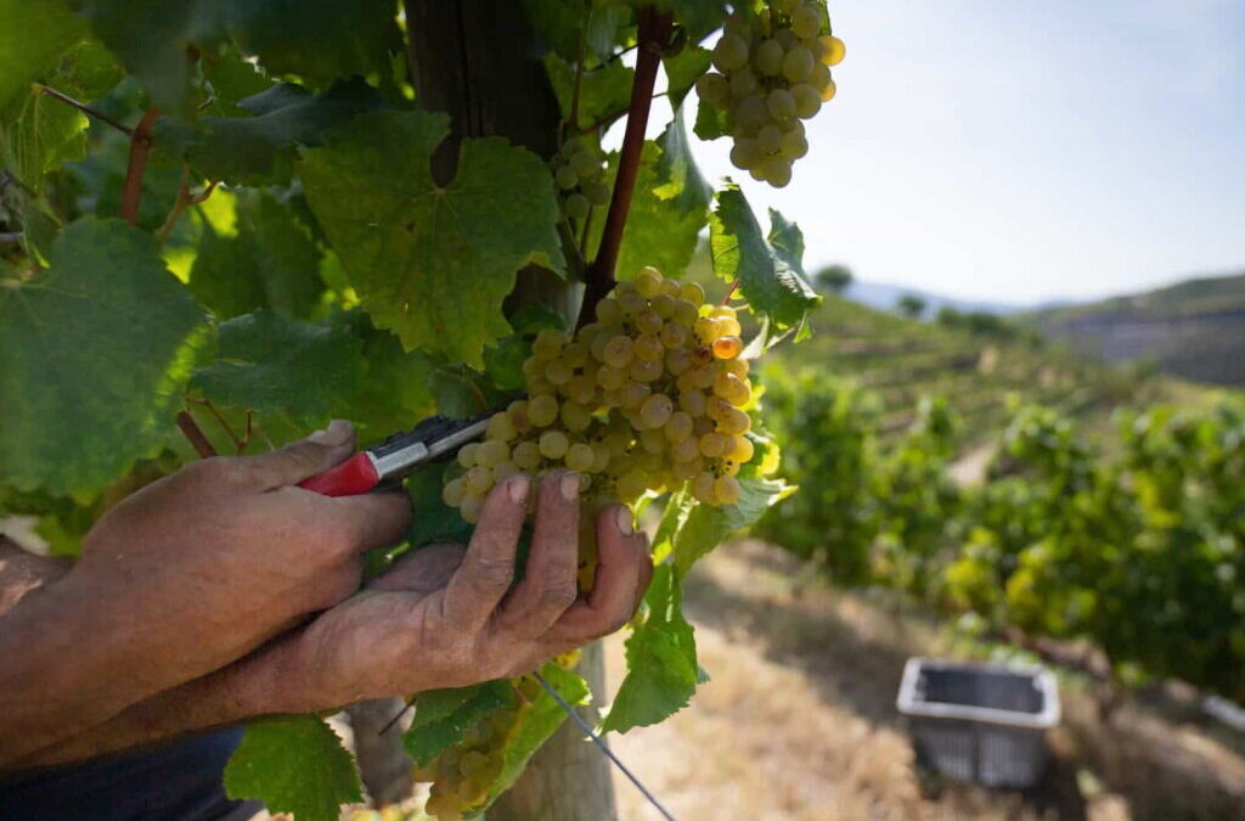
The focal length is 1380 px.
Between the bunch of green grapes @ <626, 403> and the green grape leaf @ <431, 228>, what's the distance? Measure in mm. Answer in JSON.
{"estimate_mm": 148}
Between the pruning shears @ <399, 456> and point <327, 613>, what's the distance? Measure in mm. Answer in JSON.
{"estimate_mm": 99}
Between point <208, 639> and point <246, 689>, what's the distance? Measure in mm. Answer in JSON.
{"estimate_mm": 58}
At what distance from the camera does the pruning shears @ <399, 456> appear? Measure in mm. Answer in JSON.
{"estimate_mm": 786}
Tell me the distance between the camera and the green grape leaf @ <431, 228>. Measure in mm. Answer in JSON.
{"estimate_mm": 778}
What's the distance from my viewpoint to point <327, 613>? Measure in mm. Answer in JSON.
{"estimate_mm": 744}
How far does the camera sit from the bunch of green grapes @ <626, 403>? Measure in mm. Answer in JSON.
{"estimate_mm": 774}
